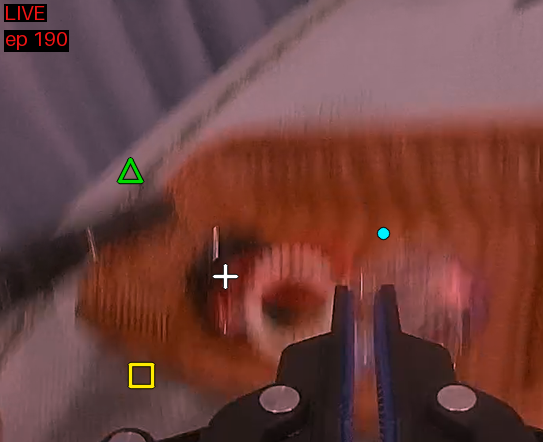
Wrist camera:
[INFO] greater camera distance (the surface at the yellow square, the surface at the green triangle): The surface at the green triangle
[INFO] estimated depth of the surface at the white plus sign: 0.277 m
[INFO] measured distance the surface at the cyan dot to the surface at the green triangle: 0.385 m
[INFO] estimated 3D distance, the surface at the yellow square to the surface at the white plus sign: 0.102 m
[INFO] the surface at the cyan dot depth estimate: 0.311 m
